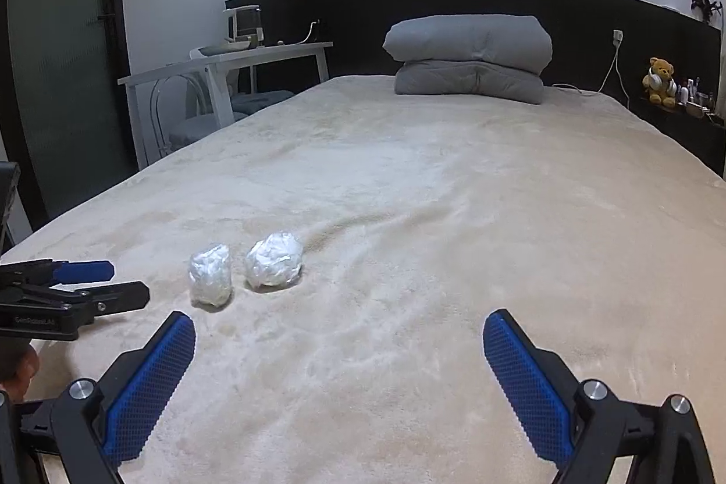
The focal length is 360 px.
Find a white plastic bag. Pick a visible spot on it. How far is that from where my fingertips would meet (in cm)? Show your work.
Where the fingertips would meet: pixel (339, 315), depth ≈ 12.9 cm
White plastic bag: pixel (274, 260), depth ≈ 34.8 cm
Forward = object depth − fingertip depth = 34.8 − 12.9 = 21.9 cm
Right of the fingertips ≈ -6.2 cm
Down from the fingertips ≈ 0.7 cm
Total distance = √(forward² + right² + down²) = √(21.9² + (-6.2)² + 0.7²) = 22.8 cm
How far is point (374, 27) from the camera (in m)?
1.730
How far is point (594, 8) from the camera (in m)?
1.224
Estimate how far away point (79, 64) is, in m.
1.138
